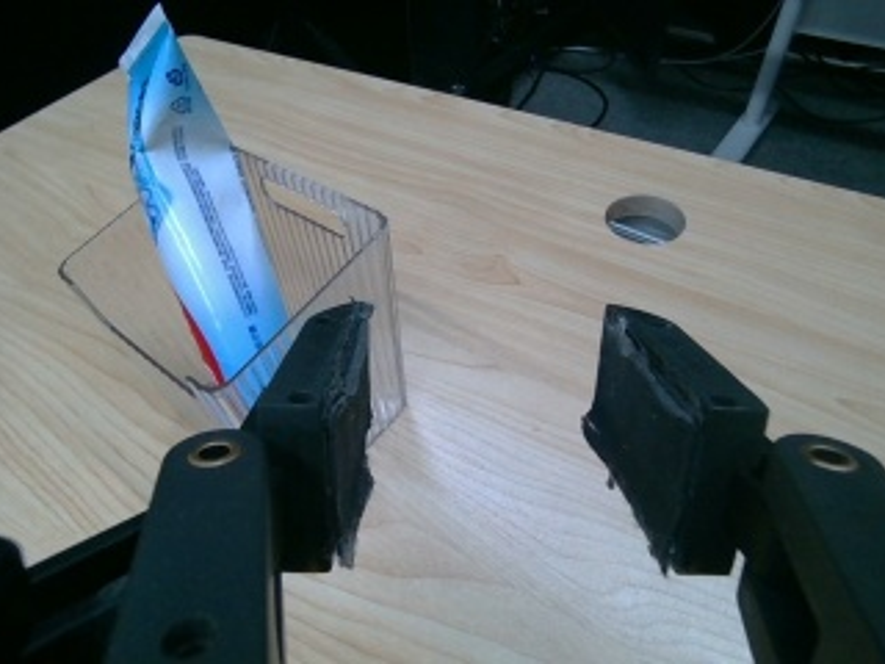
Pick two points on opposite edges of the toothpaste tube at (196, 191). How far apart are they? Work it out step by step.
True size ≈ 4.3 cm
Opposite edges: (143, 210), (240, 177)
Size in pixels = sqrt((240 - 143)^2 + (210 - 177)^2) = 102 px
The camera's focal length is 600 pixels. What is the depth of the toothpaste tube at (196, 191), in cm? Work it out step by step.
Depth = focal length * true size / size in pixels = 600 * 4.3 / 102 = 25.3 cm
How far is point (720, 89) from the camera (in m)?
1.70
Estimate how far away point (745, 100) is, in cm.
164.9
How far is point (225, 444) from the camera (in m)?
0.07
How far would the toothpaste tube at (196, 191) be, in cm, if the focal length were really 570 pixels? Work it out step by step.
Depth = focal length * true size / size in pixels = 570 * 4.3 / 102 = 24.0 cm
